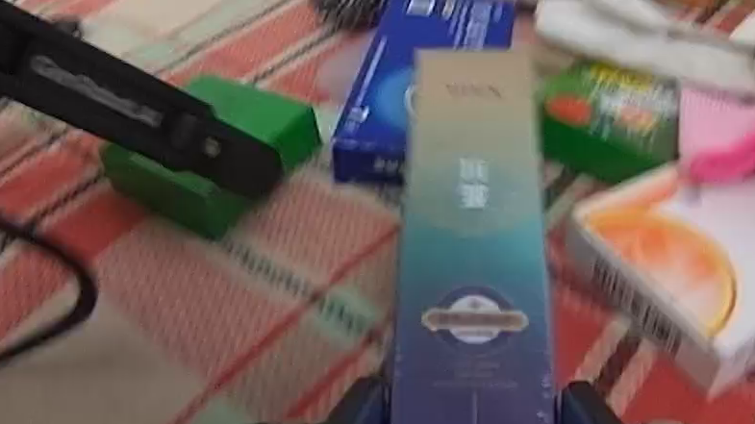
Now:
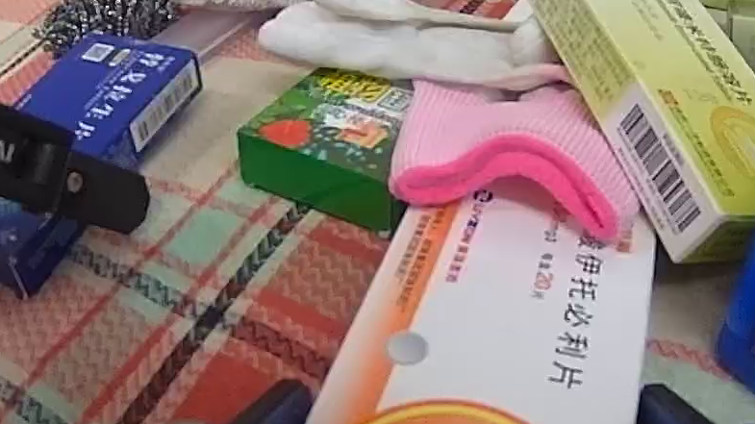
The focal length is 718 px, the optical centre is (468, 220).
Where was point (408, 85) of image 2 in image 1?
[670, 82]
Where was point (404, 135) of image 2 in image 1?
[684, 120]
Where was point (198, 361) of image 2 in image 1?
hidden
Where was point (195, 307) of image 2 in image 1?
hidden
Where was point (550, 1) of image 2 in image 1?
out of view
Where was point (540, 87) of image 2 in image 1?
out of view
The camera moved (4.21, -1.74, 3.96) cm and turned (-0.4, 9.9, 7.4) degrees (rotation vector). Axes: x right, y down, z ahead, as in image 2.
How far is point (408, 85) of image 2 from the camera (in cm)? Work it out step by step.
In image 1: (670, 82)
Lens distortion: too large to triangulate
Estimated depth ≈ 23.4 cm
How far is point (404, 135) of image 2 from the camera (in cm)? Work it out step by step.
In image 1: (684, 120)
Lens distortion: too large to triangulate
Estimated depth ≈ 20.2 cm
